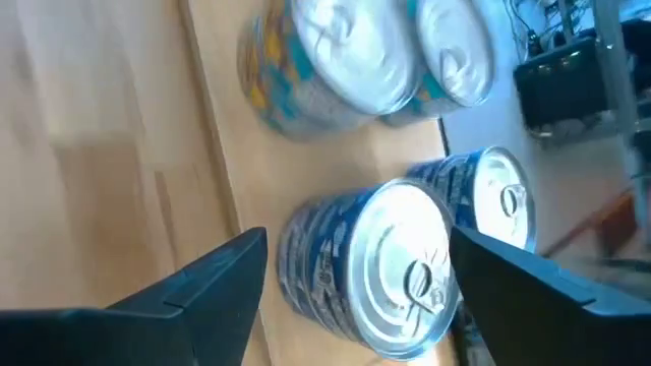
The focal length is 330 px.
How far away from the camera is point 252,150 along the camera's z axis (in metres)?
0.188

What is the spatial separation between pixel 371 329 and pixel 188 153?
0.499 feet

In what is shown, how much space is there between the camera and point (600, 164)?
3.162 m

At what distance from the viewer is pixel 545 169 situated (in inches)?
96.23

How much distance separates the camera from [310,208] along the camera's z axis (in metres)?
0.187

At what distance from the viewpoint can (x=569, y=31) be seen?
8.111ft

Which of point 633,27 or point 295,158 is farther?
point 633,27

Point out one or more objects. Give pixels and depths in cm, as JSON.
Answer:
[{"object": "teal tins", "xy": [326, 61], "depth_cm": 14.0}, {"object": "dark blue tin", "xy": [381, 268], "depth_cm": 15.0}]

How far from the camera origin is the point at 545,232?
234.3 centimetres

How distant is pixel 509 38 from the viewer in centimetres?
232.9

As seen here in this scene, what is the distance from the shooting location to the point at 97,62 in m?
0.185

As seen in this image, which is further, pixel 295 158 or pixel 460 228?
pixel 295 158

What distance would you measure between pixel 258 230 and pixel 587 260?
346.2cm

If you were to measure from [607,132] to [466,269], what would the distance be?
280.9 centimetres

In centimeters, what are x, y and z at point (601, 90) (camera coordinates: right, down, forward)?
(167.3, -57.6, 203.2)

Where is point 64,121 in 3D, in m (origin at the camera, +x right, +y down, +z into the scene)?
(-0.143, -0.033, 0.174)

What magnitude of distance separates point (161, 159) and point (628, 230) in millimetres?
4461

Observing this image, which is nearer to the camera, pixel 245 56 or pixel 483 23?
pixel 245 56
